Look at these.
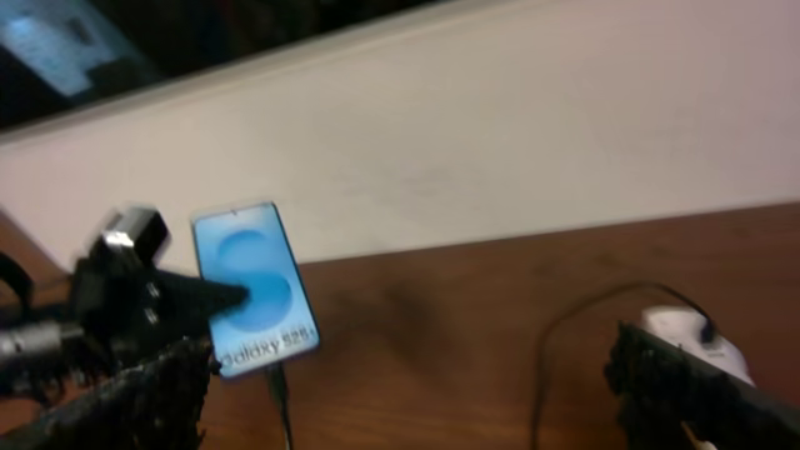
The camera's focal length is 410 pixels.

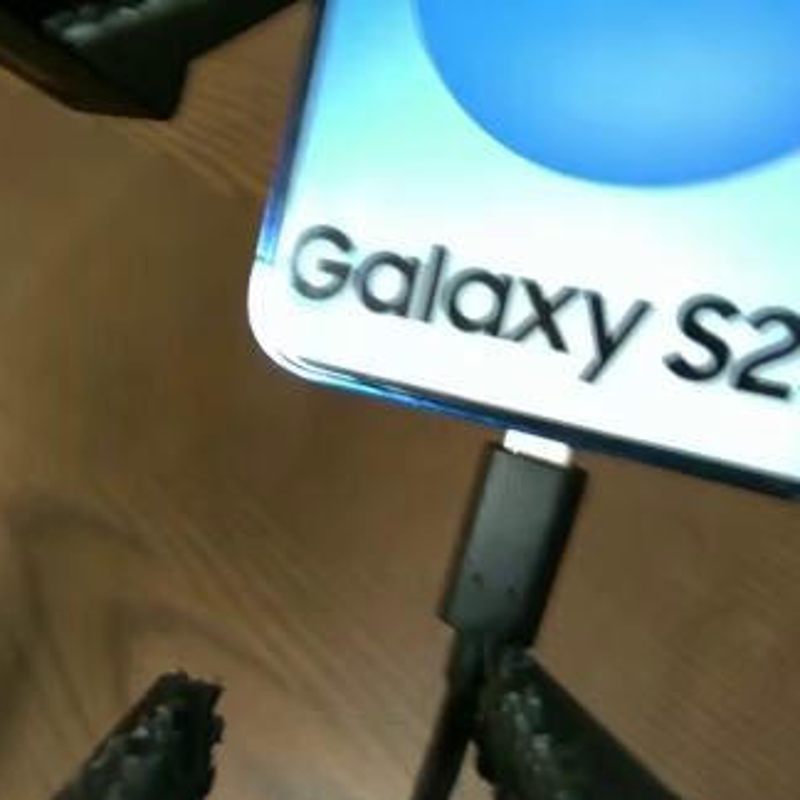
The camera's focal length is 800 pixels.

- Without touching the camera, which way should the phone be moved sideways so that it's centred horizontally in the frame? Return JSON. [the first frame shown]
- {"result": "right"}
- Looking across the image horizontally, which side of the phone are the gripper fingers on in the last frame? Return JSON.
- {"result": "left"}
